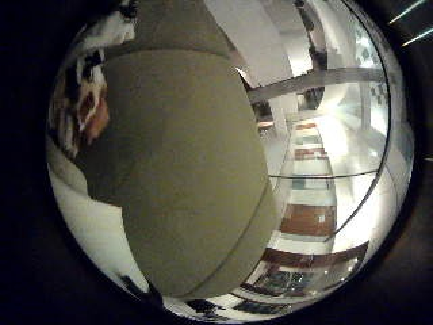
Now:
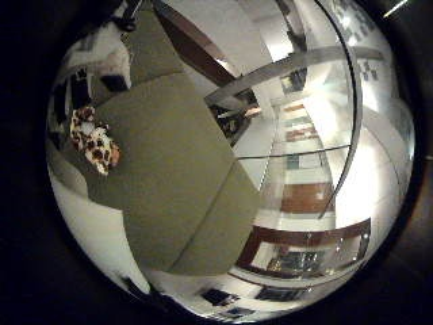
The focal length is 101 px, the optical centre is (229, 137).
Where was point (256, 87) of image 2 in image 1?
[273, 100]
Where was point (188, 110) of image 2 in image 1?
[236, 107]
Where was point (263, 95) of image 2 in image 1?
[278, 109]
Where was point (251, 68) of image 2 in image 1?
[269, 80]
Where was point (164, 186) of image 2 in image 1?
[196, 216]
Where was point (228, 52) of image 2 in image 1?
[249, 61]
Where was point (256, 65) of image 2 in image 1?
[275, 78]
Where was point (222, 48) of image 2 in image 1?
[245, 56]
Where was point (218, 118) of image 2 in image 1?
hidden
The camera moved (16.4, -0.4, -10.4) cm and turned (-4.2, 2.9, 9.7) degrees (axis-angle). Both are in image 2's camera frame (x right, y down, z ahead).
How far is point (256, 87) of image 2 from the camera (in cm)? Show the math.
In image 1: (273, 100)
Lens distortion: too large to triangulate
Estimated depth ≈ 455.8 cm
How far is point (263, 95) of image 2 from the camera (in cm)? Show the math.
In image 1: (278, 109)
Lens distortion: too large to triangulate
Estimated depth ≈ 467.5 cm
